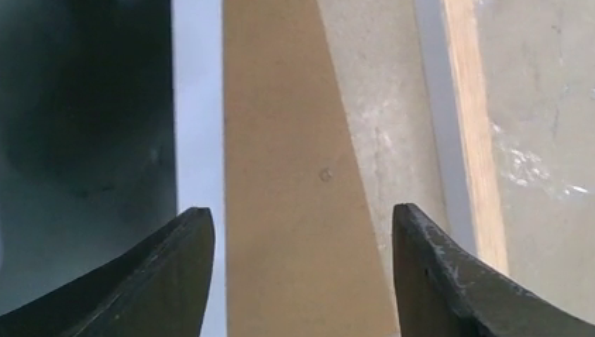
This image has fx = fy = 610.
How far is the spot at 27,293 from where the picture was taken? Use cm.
21.0 cm
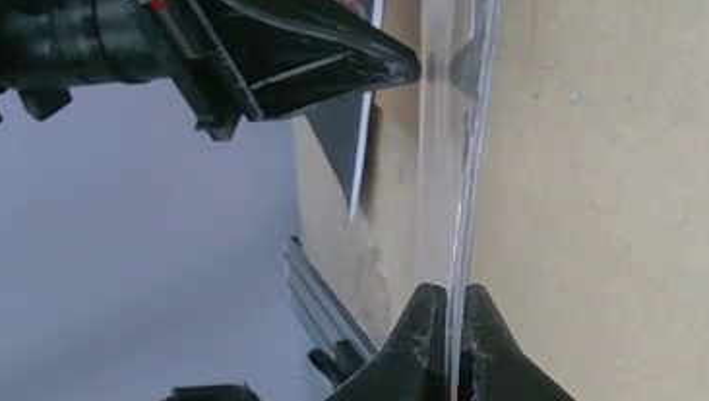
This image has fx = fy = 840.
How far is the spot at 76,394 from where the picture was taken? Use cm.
84.7 cm
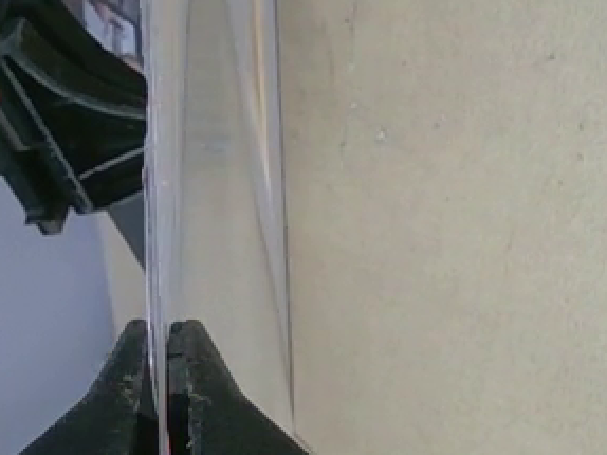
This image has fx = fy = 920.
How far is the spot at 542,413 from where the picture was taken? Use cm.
28.2 cm
